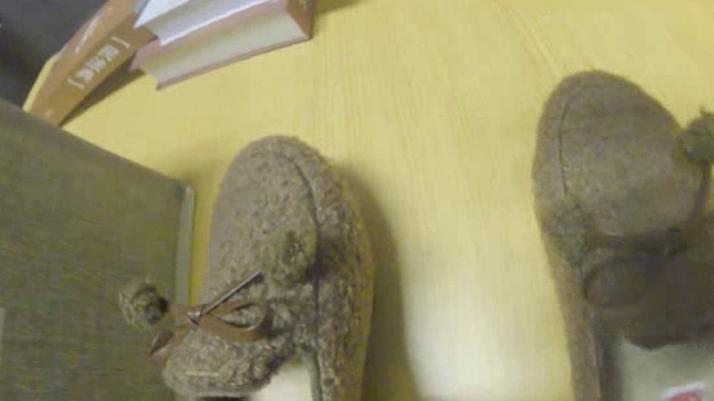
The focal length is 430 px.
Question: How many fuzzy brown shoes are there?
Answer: Two

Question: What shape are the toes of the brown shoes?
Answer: Rounded

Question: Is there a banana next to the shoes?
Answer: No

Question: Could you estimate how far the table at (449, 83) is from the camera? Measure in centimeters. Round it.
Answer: 26

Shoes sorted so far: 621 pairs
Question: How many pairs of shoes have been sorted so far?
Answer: 621 pairs

